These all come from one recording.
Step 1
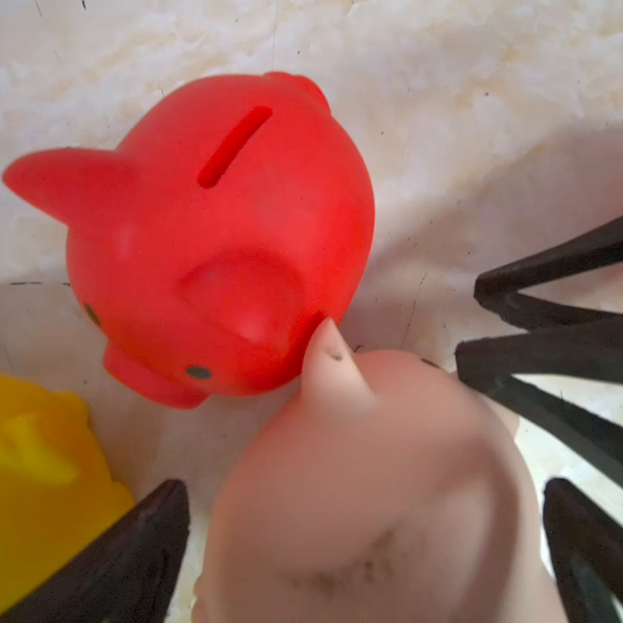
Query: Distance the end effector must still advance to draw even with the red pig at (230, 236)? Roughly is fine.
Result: 36 mm
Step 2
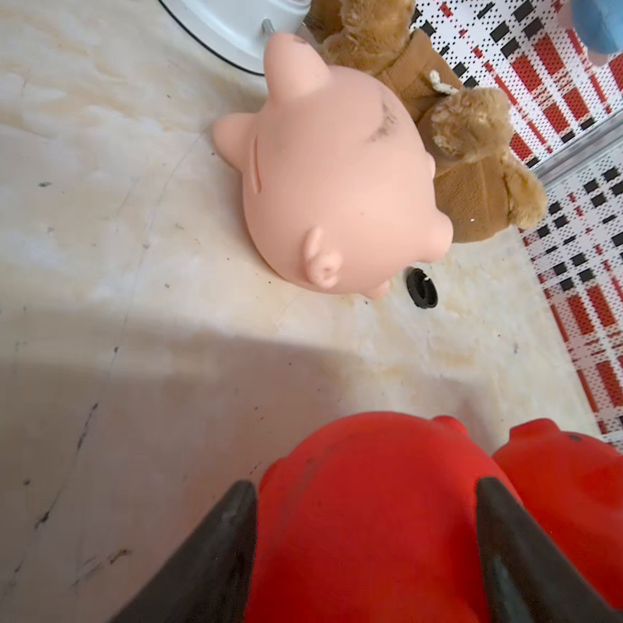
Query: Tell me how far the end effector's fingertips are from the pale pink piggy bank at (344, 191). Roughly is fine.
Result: 113 mm
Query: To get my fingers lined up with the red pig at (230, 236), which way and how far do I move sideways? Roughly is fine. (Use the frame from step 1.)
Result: Left: 36 mm
